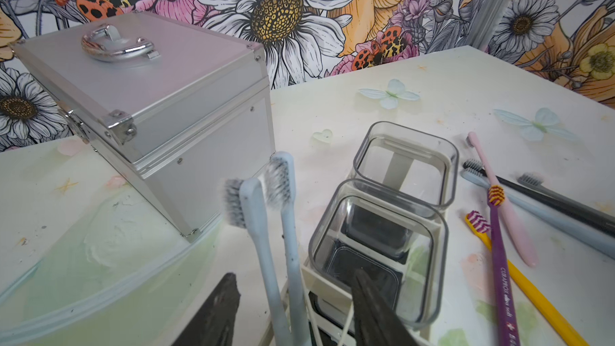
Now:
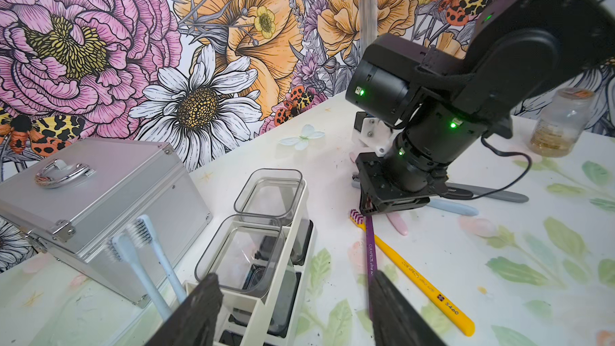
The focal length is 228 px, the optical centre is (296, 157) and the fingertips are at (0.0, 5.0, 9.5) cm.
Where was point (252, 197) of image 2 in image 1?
[365, 156]
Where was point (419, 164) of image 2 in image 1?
out of view
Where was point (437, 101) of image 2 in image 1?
out of view
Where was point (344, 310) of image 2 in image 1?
[460, 344]
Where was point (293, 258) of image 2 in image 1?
[395, 253]
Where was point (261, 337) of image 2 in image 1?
out of view
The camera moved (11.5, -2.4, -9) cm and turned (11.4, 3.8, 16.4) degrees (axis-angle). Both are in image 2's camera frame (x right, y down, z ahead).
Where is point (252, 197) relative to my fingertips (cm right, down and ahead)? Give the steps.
Match in image 1: (365, 156)
Lens distortion: small
Without the rotation = (365, 156) rotated by (-11.4, -3.8, -16.4) degrees = (353, 184)
Shift in x = 353 - 252 = 101 px
Pixels from centre = 353 - 296 = 57 px
Depth = (focal length · move right - pixels from centre · move ahead) / shift = (228 · 11.5 - 57 · (-9)) / 101 = (2622 - (-513)) / 101 = 3135 / 101 = 31.0 cm
Right of the camera ≈ -5.9 cm
Down from the camera ≈ 5.0 cm
Offset = (right, down, depth) - fingertips = (-5.9, 5.0, 31.0) - (0.0, 5.0, 9.5) = (-5.9, 0.0, 21.5) cm
If I closed now, would that point be between the fingertips? no
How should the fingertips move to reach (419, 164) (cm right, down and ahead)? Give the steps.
Match in image 1: out of view, so can't triangulate
Estimated depth ≈ 23.7 cm
Right of the camera = (x - centre x) · depth / focal length = (419 - 296) · 23.7 / 228 = 12.8 cm
Down from the camera = (y - centre y) · depth / focal length = (164 - 157) · 23.7 / 228 = 0.7 cm
Offset = (right, down, depth) - fingertips = (12.8, 0.7, 23.7) - (0.0, 5.0, 9.5) = (12.8, -4.3, 14.2) cm
If I closed now, would that point be between the fingertips? no
